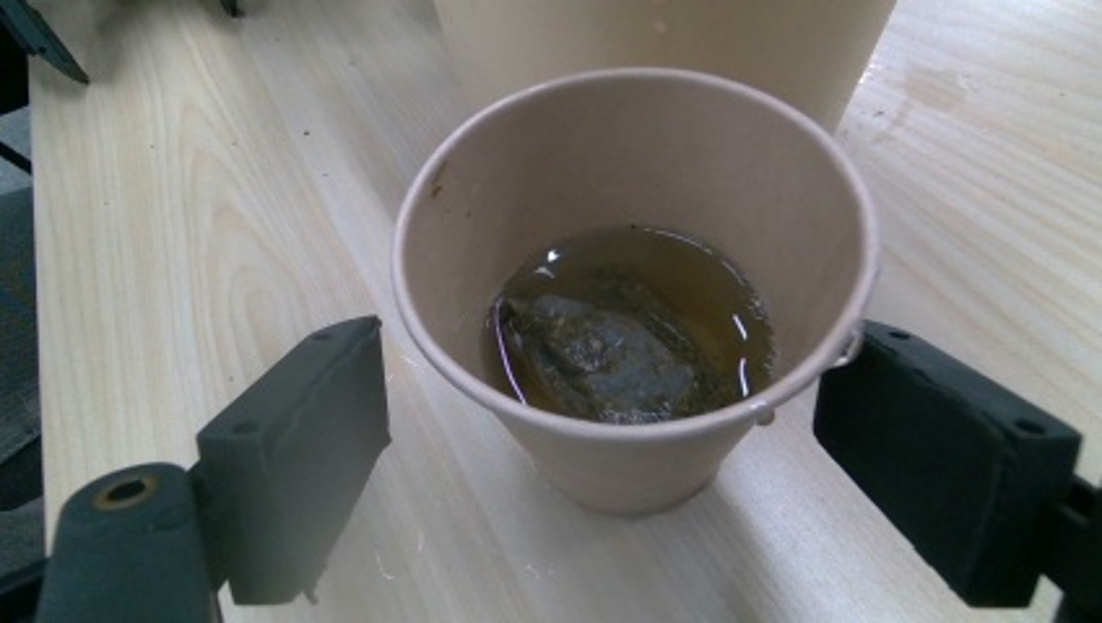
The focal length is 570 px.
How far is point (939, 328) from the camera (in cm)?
15.8
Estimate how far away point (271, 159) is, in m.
0.24
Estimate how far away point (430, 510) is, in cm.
14.9
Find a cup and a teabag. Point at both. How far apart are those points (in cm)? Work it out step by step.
Cup: at (791, 45), depth ≈ 13.4 cm
Teabag: at (599, 343), depth ≈ 10.3 cm
Gap in the image plane ≈ 8.5 cm
Depth gap = 13.4 - 10.3 = 3.1 cm
Distance = √(gap in the image plane² + depth gap²) = √(8.5² + 3.1²) = 9.0 cm
